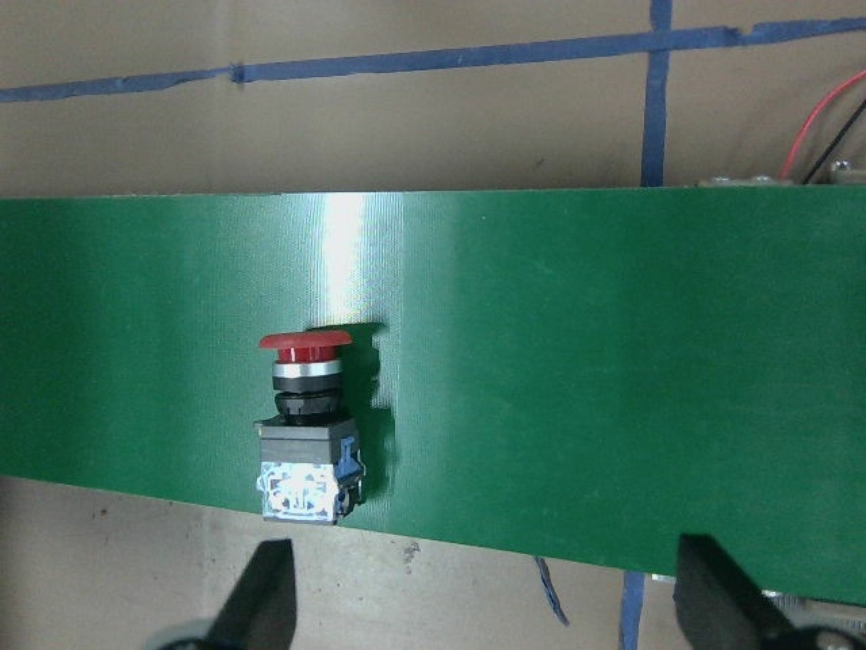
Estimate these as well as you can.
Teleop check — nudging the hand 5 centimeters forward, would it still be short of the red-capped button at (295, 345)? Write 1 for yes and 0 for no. 1
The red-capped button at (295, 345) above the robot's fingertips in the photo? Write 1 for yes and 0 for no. 1
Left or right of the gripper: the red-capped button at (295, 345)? left
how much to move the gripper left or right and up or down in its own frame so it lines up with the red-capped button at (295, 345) left 7.2 centimeters / up 3.6 centimeters
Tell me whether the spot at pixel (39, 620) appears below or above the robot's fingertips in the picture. below
